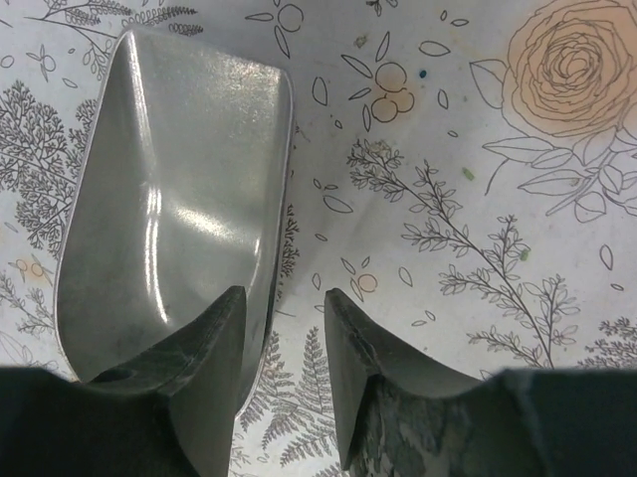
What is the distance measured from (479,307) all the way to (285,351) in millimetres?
79

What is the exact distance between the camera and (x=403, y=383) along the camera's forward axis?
0.226ft

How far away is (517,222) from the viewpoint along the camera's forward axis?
14.4cm

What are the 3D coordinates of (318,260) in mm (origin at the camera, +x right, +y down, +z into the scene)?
(0, 8, 164)

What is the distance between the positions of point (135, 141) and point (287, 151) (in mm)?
50

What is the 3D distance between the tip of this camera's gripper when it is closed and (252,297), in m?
0.023

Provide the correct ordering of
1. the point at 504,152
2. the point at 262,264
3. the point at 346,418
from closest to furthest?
the point at 346,418, the point at 504,152, the point at 262,264

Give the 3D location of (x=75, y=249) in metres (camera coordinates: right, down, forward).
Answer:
(-0.084, 0.004, 0.142)

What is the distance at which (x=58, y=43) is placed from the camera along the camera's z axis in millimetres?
154

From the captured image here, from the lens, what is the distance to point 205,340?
0.303 feet

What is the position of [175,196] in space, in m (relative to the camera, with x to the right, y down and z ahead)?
(-0.053, -0.016, 0.155)

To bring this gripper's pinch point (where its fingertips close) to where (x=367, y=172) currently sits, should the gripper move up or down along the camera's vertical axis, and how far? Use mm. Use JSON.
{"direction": "up", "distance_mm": 42}

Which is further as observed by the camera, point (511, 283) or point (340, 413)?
point (511, 283)

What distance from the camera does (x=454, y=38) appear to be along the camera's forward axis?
5.08 inches

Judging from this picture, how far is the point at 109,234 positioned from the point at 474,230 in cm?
12.7

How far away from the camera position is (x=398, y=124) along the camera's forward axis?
0.141 metres

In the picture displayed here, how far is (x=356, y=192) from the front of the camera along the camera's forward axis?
0.151 metres

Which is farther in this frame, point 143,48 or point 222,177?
point 222,177

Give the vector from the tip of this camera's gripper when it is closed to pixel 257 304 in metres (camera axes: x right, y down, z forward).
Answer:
(-0.012, 0.006, 0.019)

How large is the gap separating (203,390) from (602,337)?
140 millimetres

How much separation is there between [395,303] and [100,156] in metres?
0.115

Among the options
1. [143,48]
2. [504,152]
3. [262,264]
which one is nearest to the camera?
[143,48]

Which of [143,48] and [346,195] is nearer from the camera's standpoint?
[143,48]

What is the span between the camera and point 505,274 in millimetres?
151

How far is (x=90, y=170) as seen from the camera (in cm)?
13.1

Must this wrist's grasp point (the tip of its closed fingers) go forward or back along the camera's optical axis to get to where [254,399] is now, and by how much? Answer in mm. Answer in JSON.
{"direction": "forward", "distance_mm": 48}
